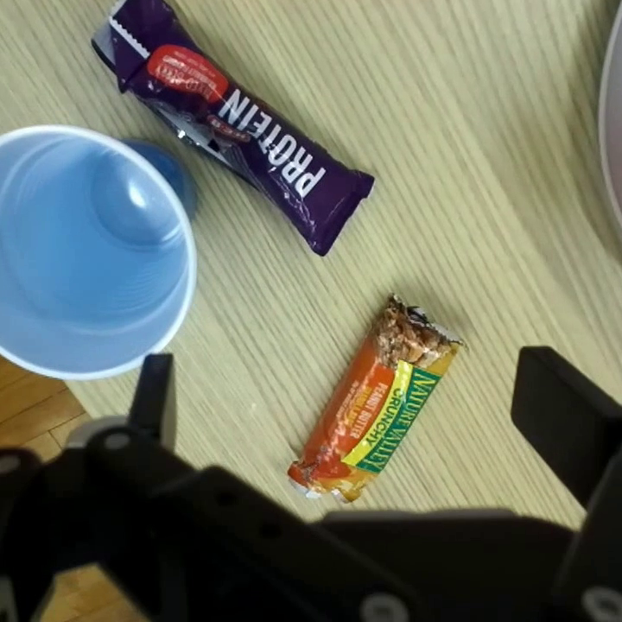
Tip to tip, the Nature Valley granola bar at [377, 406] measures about 117 millimetres.
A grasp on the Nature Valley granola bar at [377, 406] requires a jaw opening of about 43 millimetres.
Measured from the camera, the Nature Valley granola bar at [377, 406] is 330 millimetres away.
